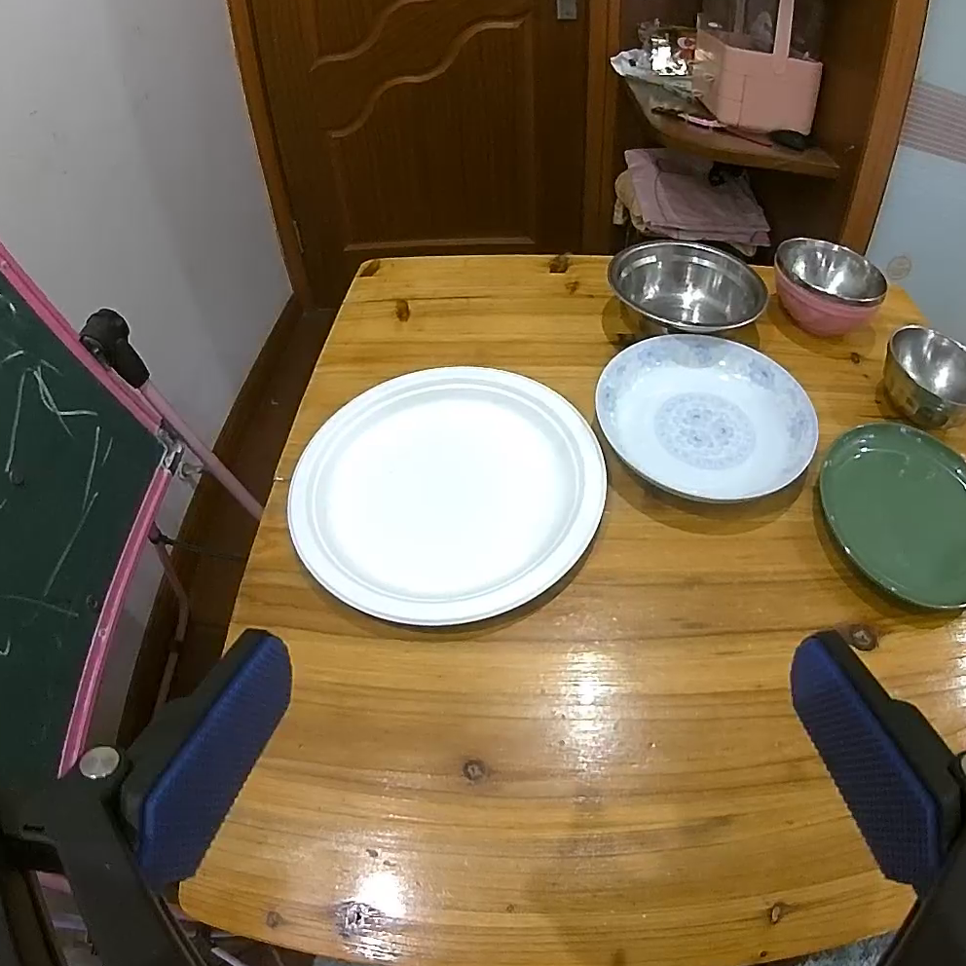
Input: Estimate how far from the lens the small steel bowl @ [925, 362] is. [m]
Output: 0.48 m.
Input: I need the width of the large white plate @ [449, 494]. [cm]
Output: 23 cm.
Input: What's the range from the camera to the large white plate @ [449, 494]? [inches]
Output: 17 in.
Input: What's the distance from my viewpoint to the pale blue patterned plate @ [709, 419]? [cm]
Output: 47 cm.
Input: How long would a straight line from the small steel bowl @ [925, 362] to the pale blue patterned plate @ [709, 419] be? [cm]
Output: 24 cm.
